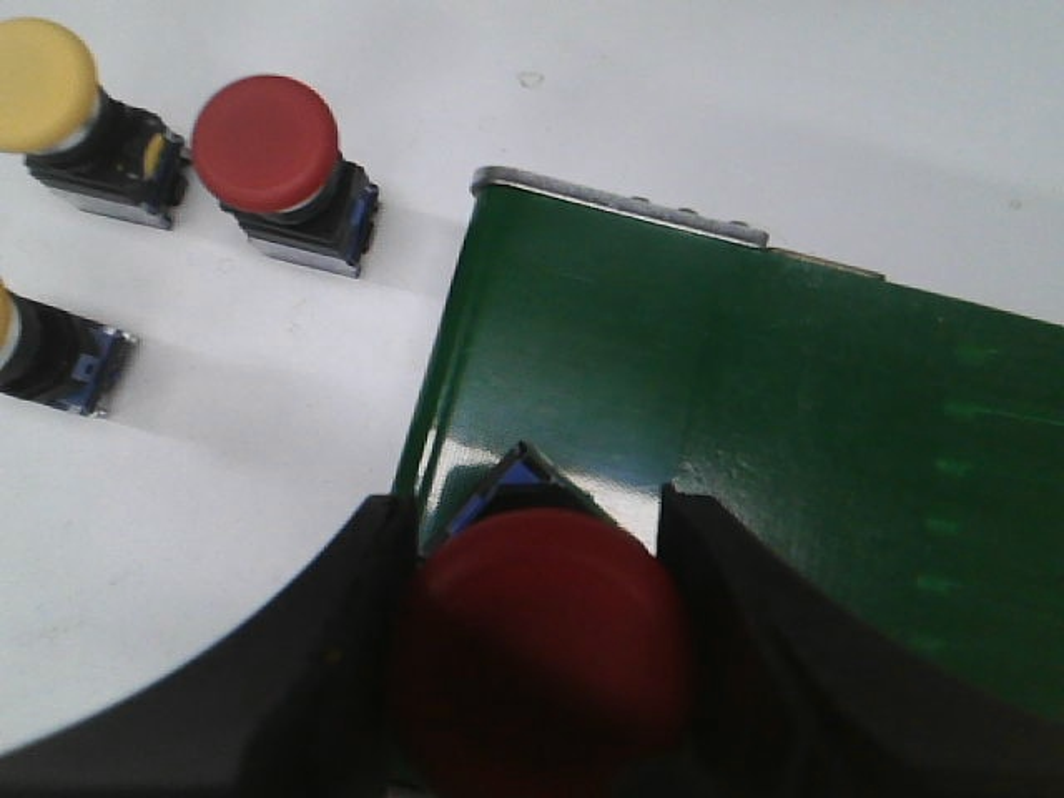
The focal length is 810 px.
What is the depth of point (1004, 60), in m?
0.31
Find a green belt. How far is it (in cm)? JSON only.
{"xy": [717, 449], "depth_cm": 20.8}
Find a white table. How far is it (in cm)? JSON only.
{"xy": [251, 484], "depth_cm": 27.2}
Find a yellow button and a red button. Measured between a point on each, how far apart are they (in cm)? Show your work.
Yellow button: at (42, 87), depth ≈ 21.6 cm
Red button: at (546, 642), depth ≈ 9.8 cm
Gap across the image ≈ 16.8 cm
Depth gap = 21.6 − 9.8 = 11.8 cm
Straight-line distance = √(gap across the image² + depth gap²) = √(16.8² + 11.8²) = 20.5 cm
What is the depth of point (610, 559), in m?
0.10
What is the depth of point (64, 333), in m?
0.24
